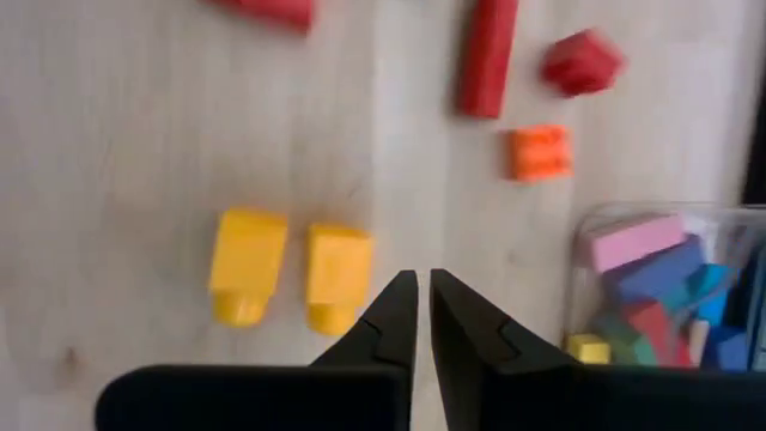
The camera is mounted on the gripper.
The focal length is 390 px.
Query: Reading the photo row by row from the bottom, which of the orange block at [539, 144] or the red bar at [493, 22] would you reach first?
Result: the orange block
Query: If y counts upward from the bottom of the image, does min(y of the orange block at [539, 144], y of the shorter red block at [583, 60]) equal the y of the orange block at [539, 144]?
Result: yes
